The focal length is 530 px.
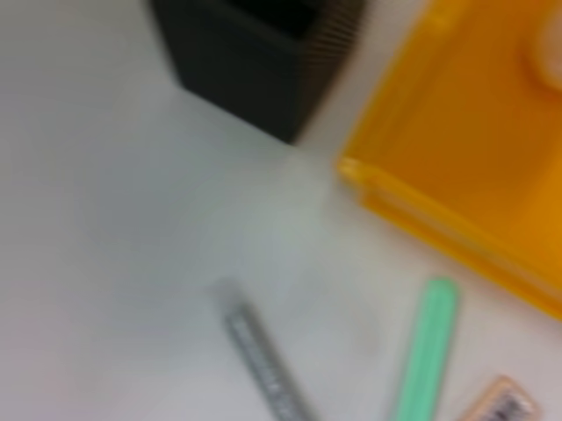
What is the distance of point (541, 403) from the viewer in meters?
0.255

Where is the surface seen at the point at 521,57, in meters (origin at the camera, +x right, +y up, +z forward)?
(0.126, 0.083, 0.289)

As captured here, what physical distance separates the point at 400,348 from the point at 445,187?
8.4 centimetres

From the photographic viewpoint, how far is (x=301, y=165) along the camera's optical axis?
0.275 m

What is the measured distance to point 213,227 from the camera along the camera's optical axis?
0.879 ft

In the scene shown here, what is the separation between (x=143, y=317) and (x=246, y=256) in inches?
2.25

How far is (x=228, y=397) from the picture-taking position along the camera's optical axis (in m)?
0.251

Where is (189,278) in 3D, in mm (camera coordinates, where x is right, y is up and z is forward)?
(-48, -33, 263)

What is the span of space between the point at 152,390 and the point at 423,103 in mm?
198

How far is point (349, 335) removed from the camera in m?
0.259

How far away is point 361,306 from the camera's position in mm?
261

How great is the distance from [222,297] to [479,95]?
0.560 ft

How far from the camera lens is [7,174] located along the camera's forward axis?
27.3 cm

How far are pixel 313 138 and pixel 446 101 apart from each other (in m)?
0.073

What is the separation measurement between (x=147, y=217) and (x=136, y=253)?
1.8 cm

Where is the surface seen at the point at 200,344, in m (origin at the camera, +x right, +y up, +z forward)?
(-0.041, -0.064, 0.256)

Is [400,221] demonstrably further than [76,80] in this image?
No

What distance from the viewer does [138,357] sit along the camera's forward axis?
0.836 feet

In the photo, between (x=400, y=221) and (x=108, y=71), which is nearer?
(x=400, y=221)

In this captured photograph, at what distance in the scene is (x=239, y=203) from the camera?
0.271 metres
